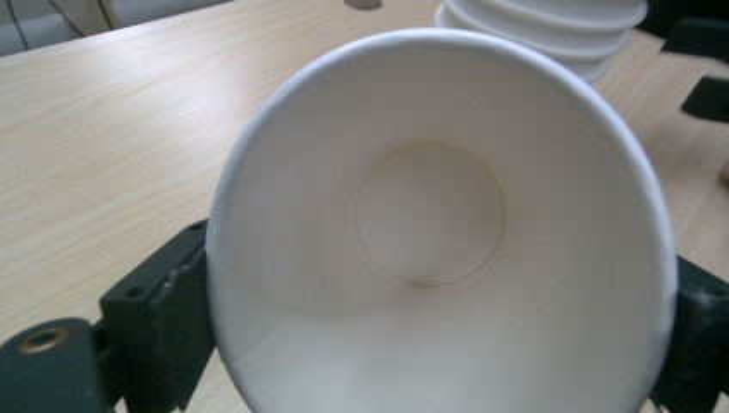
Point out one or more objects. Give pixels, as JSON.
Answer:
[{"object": "cup", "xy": [430, 207]}]

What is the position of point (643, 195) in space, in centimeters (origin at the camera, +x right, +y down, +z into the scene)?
(4.6, -0.2, 6.1)

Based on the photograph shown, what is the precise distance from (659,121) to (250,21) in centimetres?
42.4

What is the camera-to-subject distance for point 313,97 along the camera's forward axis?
69 millimetres

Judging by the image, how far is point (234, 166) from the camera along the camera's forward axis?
0.234ft

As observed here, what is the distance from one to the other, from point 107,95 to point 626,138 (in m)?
0.361

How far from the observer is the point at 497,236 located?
10.7 centimetres

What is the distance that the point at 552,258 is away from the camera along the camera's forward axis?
0.278 ft

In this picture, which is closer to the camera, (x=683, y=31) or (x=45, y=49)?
(x=683, y=31)

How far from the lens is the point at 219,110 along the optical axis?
11.96 inches

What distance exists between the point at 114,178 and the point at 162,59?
0.502ft

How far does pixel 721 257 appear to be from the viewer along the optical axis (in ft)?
0.818

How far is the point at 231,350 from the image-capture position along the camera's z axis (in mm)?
77

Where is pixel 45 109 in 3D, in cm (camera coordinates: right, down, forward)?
(-24.7, -7.6, 28.7)

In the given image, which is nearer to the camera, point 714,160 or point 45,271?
point 45,271

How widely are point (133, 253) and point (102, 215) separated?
1.51 inches

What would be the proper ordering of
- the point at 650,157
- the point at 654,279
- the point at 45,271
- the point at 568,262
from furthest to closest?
the point at 650,157
the point at 45,271
the point at 568,262
the point at 654,279

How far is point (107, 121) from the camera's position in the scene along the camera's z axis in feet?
0.932
